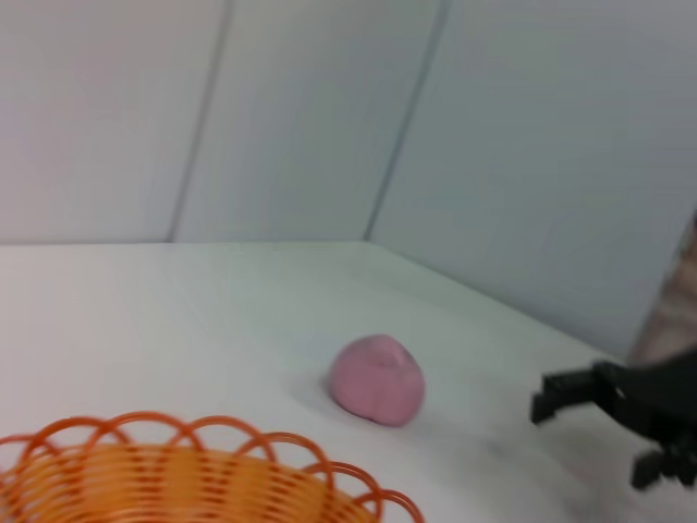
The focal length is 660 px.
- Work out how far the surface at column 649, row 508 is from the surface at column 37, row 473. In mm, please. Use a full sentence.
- Between the surface at column 649, row 508 and the surface at column 37, row 473, the distance is 391 millimetres.
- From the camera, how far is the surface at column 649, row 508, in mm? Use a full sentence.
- The surface at column 649, row 508 is at a depth of 452 millimetres.
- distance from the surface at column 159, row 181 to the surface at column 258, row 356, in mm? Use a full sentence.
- The surface at column 159, row 181 and the surface at column 258, row 356 are 217 millimetres apart.
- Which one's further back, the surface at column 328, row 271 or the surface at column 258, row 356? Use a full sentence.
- Of the surface at column 328, row 271 and the surface at column 258, row 356, the one sitting further away is the surface at column 328, row 271.
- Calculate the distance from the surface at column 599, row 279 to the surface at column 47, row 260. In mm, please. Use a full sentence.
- The actual distance between the surface at column 599, row 279 and the surface at column 47, row 260 is close to 629 millimetres.
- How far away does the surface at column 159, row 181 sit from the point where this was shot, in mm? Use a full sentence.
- Measured from the camera, the surface at column 159, row 181 is 591 millimetres away.
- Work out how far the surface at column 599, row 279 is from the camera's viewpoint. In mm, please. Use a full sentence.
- Looking through the camera, the surface at column 599, row 279 is about 823 millimetres away.
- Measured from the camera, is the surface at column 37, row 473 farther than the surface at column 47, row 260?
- no
